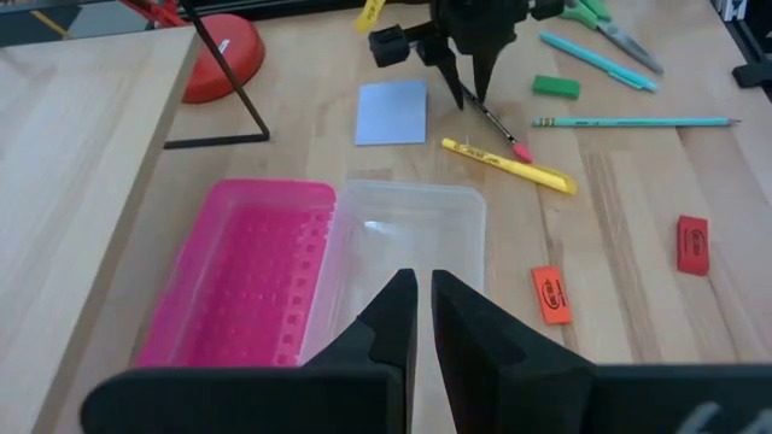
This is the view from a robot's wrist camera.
If this photo were printed and then turned round through a half circle, which side would the orange eraser at column 550, row 291 be on, left or right?
Answer:
left
If this photo were flipped upside down, would the orange eraser at column 550, row 291 appear above the teal pen at column 625, row 76?
Answer:
yes
If the teal pen at column 625, row 76 slid sideways at a constant speed, which way, left or right, would get it out of the photo later?
Answer:
left
Viewing this photo on a small screen that starts at the top and scrolls down, which of the orange eraser at column 550, row 291 or the yellow pen at column 534, row 172 comes into view first?
Answer:
the yellow pen
